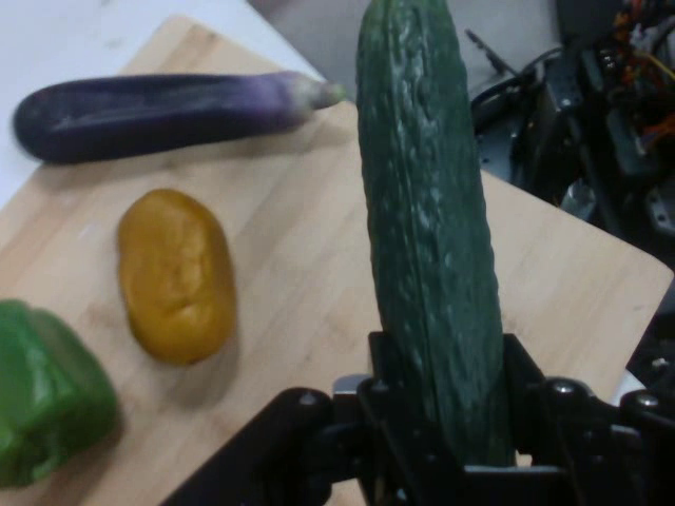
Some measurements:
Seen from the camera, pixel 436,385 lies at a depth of 15.1 cm.
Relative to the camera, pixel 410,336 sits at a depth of 15.5 cm.
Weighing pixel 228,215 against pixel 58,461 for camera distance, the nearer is pixel 58,461.
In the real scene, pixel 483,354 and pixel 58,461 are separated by 23.7 cm, point to point.
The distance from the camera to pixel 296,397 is 13.5 cm.
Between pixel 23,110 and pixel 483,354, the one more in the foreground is pixel 483,354.
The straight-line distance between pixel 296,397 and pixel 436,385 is 3.6 cm.
